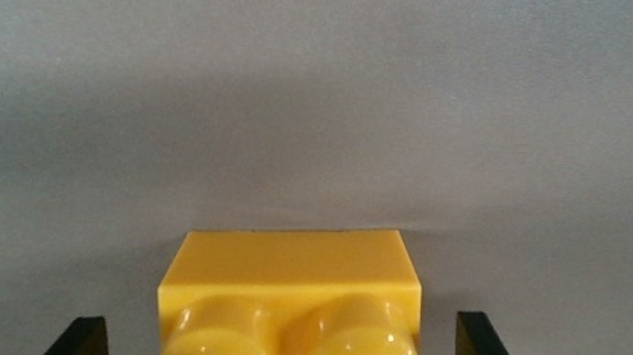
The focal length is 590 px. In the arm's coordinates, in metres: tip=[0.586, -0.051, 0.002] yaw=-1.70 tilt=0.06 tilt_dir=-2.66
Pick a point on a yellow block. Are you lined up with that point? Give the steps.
Yellow block: at (286, 333)
Going straight down, the gripper lands at: (284, 325)
Error right in the picture ≈ 0.001 m
Error up in the picture ≈ 0.012 m
Picture right, in the arm's axes = (cos(yaw), sin(yaw)) = (cos(-1.70), sin(-1.70)) = (-0.129, -0.992)
Picture up, in the arm's axes = (-sin(yaw), cos(yaw)) = (0.992, -0.129)
Move = error right × picture right + error up × picture up = 0.001 × (-0.129, -0.992) + 0.012 × (0.992, -0.129) = (0.012, -0.003) m
Goal = tip + move = (0.586, -0.051) + (0.012, -0.003) = (0.598, -0.054) m
Distance to move = √(0.012² + (-0.003)²) = 0.012 m
Lined up (within 0.02 m)? 0.012 < 0.02, so yes
